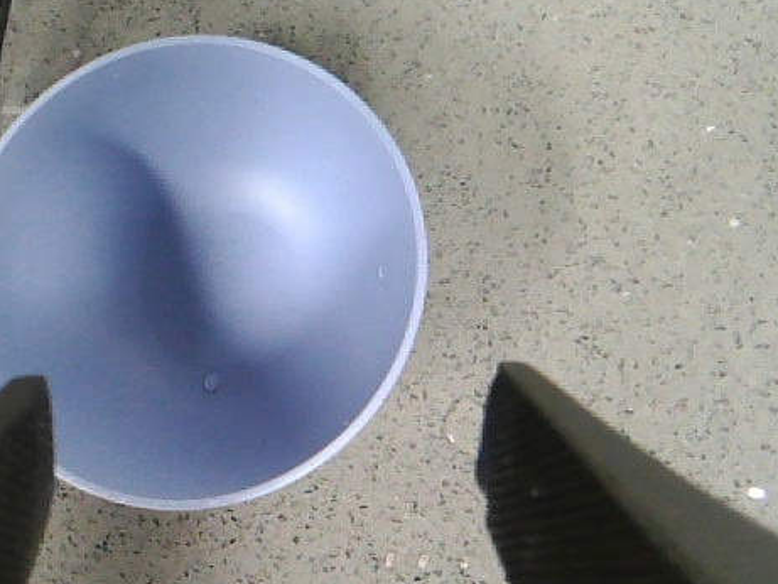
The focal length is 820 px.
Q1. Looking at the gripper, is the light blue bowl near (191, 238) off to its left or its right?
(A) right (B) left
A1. B

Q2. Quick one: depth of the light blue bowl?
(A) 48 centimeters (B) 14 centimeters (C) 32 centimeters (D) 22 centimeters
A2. C

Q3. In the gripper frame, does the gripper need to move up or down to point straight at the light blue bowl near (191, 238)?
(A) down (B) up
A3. A

